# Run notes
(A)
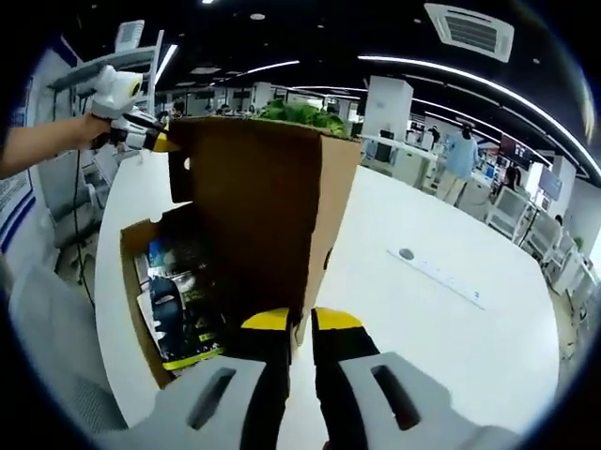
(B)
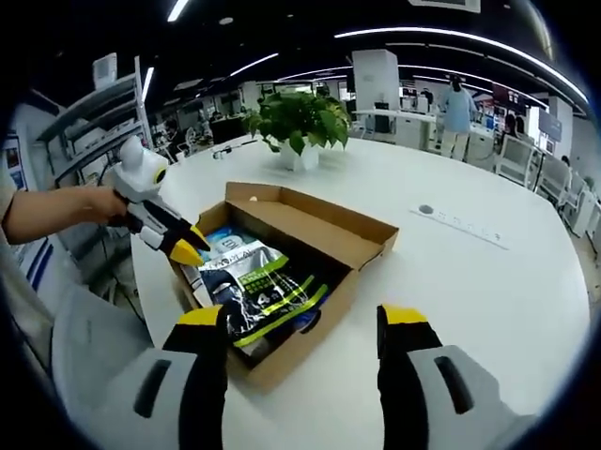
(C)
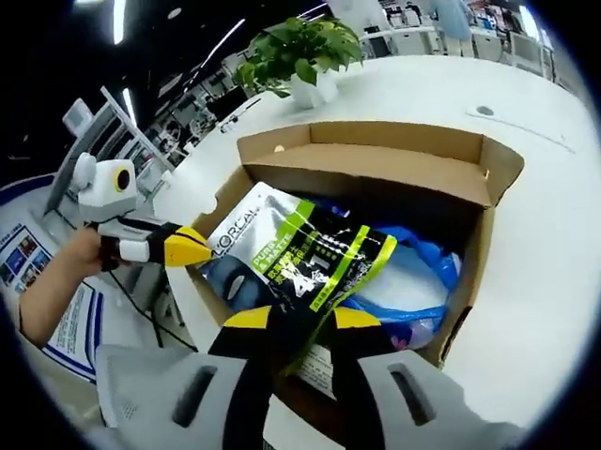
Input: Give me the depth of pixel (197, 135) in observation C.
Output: I'd estimate 445.8 centimeters.
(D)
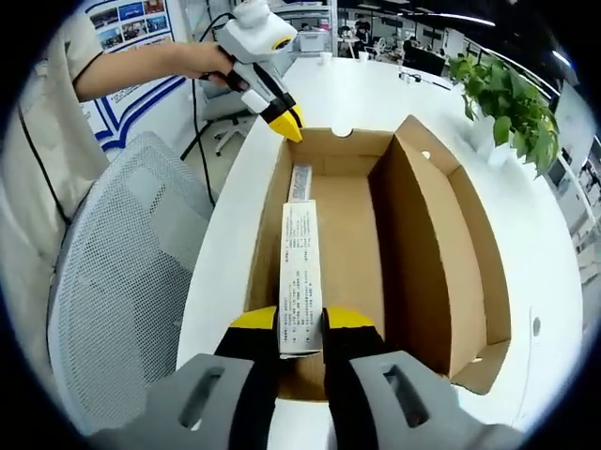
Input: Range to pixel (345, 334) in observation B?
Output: The depth is 22.3 centimeters.
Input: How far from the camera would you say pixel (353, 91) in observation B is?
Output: The depth is 478.1 centimeters.
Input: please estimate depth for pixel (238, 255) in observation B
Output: Its depth is about 28.5 centimeters.
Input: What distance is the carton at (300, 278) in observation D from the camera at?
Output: Roughly 12.2 centimeters from the viewpoint.
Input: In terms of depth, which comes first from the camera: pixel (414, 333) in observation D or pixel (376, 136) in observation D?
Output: Pixel (414, 333) in observation D is in front.
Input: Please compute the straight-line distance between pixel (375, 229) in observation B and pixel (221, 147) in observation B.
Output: 141.3 centimeters or so.
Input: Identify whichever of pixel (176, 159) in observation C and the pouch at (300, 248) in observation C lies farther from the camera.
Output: Farther: pixel (176, 159) in observation C
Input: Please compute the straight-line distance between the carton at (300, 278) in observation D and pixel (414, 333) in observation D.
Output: About 13.2 centimeters apart.
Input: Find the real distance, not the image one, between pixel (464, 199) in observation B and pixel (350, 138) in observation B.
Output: Estimated: 76.8 centimeters.
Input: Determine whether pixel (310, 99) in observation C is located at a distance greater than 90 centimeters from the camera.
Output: nope
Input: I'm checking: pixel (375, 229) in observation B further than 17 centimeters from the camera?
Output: yep
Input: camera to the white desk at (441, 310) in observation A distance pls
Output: The depth is 27.0 centimeters.
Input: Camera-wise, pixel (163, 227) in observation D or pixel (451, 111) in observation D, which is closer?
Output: Pixel (163, 227) in observation D, it seems.
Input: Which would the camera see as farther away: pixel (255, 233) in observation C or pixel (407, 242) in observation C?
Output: Pixel (255, 233) in observation C, I'd say.
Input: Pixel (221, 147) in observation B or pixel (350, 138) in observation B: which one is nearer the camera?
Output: Pixel (350, 138) in observation B.
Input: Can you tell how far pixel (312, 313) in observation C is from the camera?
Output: 12.5 centimeters from the camera.
